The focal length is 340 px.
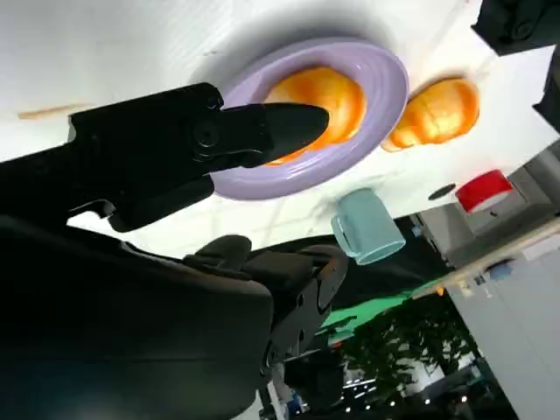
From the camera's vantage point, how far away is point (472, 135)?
1.566 ft

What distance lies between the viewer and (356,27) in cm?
25.0

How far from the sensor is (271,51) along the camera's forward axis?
0.242 meters

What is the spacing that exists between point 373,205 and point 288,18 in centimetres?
32.9

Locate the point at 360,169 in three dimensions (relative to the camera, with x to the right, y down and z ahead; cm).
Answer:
(10.7, -5.2, 45.2)

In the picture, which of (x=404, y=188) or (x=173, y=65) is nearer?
(x=173, y=65)

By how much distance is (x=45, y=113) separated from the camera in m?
0.222

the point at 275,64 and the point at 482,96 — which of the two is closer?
the point at 275,64

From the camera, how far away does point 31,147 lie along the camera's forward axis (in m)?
0.239

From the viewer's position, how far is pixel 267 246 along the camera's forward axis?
0.591 metres

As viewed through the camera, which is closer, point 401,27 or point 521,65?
point 401,27

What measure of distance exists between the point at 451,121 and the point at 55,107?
1.109 feet

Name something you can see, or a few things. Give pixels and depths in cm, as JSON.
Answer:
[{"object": "plate", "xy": [367, 149], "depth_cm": 36.0}]

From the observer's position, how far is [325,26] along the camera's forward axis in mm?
240

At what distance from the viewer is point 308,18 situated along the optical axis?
0.758 feet

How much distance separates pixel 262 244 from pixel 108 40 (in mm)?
416

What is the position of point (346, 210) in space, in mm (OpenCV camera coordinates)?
(100, 2, 511)

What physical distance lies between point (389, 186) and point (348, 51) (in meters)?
0.332
